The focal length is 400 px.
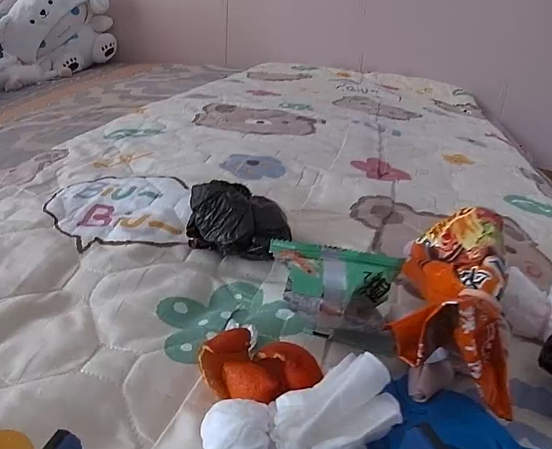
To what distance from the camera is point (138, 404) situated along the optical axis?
17.5cm

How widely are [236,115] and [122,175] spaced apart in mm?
341

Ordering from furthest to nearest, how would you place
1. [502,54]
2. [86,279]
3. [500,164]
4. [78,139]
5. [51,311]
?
[502,54] → [500,164] → [78,139] → [86,279] → [51,311]

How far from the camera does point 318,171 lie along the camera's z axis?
0.49 metres

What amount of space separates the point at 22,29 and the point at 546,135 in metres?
2.32

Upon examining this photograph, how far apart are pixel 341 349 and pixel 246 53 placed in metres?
1.72

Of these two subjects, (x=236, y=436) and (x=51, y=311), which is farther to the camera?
(x=51, y=311)

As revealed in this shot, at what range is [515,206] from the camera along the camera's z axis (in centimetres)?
49.0

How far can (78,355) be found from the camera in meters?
0.20

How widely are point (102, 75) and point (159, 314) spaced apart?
165.7 cm

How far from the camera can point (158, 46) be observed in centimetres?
180.1

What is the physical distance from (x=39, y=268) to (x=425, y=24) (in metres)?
1.62

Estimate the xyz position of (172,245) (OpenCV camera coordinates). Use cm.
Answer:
(-8.4, 1.6, 31.6)

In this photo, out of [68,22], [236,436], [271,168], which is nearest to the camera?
[236,436]

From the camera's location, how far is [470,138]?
0.83 meters

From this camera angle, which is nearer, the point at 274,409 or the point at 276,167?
the point at 274,409

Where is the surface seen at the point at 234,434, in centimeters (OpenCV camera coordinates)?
(-1.5, 7.6, 12.9)

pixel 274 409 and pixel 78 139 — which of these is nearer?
pixel 274 409

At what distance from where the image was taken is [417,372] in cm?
20.7

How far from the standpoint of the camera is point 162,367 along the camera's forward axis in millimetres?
198

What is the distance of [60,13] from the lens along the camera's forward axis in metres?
1.50

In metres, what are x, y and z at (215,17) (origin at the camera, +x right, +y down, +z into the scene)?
(-0.250, -0.985, 1.656)

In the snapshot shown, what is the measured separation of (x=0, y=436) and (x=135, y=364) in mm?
85
